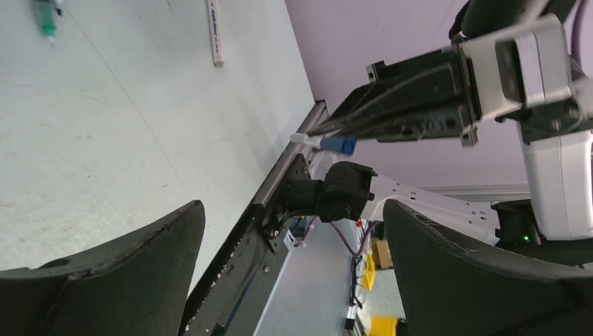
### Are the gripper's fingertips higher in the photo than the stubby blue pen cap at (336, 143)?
No.

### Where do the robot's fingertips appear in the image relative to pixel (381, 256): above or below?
The robot's fingertips appear above pixel (381, 256) in the image.

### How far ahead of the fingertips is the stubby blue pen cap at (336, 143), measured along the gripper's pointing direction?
Around 7.9 centimetres forward.

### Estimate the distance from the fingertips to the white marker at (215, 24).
32.9 centimetres from the fingertips.

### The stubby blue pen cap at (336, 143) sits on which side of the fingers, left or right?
My answer: right.

